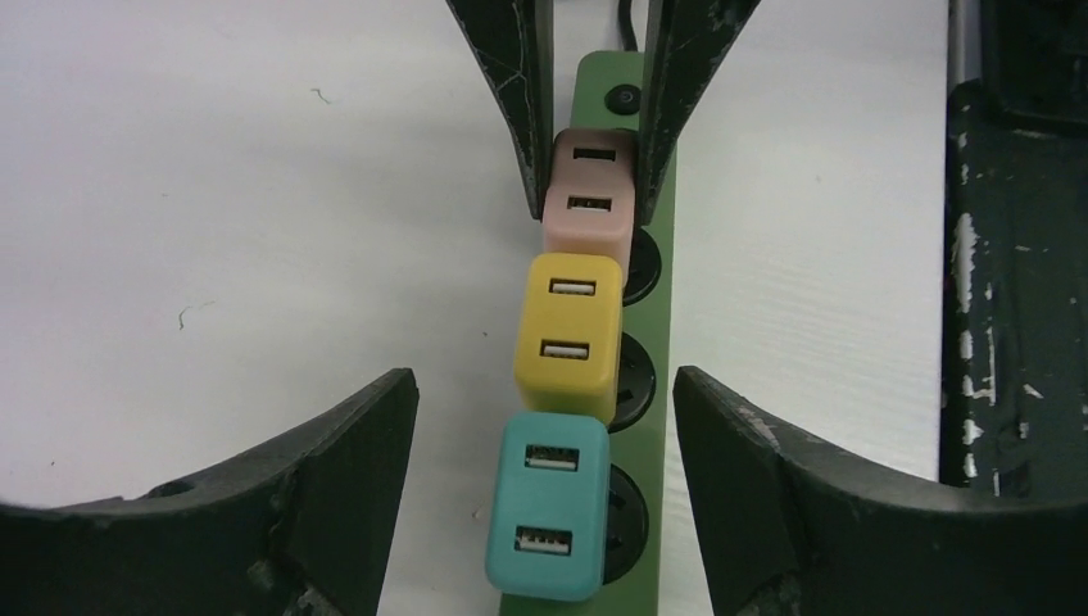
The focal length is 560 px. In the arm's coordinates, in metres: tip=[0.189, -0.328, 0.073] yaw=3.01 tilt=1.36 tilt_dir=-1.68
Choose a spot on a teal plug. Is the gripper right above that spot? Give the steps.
Teal plug: at (549, 507)
Going straight down, the gripper lands at: (545, 379)
Offset right in the image ≈ 0.002 m
Offset up in the image ≈ -0.034 m
Image right, in the arm's axes = (cos(yaw), sin(yaw)) = (cos(3.01), sin(3.01)) = (-0.991, 0.131)
Image up, in the arm's axes = (-sin(yaw), cos(yaw)) = (-0.131, -0.991)
Move = offset right × image right + offset up × image up = 0.002 × (-0.991, 0.131) + (-0.034) × (-0.131, -0.991) = (0.002, 0.034) m
Target = tip + move = (0.189, -0.328) + (0.002, 0.034) = (0.191, -0.294) m
Length of the move = √(0.002² + 0.034²) = 0.034 m
Lined up (within 0.02 m)? 0.034 ≥ 0.02, so no
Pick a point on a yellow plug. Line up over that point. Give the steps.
Yellow plug: at (569, 336)
Going straight down, the gripper lands at: (545, 379)
Offset right in the image ≈ 0.008 m
Offset up in the image ≈ 0.007 m
Image right, in the arm's axes = (cos(yaw), sin(yaw)) = (cos(3.01), sin(3.01)) = (-0.991, 0.131)
Image up, in the arm's axes = (-sin(yaw), cos(yaw)) = (-0.131, -0.991)
Move = offset right × image right + offset up × image up = 0.008 × (-0.991, 0.131) + 0.007 × (-0.131, -0.991) = (-0.009, -0.006) m
Target = tip + move = (0.189, -0.328) + (-0.009, -0.006) = (0.180, -0.334) m
Length of the move = √((-0.009)² + (-0.006)²) = 0.011 m
Lined up before moving (within 0.02 m)? 0.011 < 0.02, so yes
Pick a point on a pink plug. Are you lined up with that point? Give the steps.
Pink plug: at (590, 193)
Going straight down, the gripper lands at: (545, 379)
Offset right in the image ≈ 0.016 m
Offset up in the image ≈ 0.050 m
Image right, in the arm's axes = (cos(yaw), sin(yaw)) = (cos(3.01), sin(3.01)) = (-0.991, 0.131)
Image up, in the arm's axes = (-sin(yaw), cos(yaw)) = (-0.131, -0.991)
Move = offset right × image right + offset up × image up = 0.016 × (-0.991, 0.131) + 0.050 × (-0.131, -0.991) = (-0.022, -0.047) m
Target = tip + move = (0.189, -0.328) + (-0.022, -0.047) = (0.167, -0.375) m
Length of the move = √((-0.022)² + (-0.047)²) = 0.052 m
Lined up (within 0.02 m)? 0.052 ≥ 0.02, so no
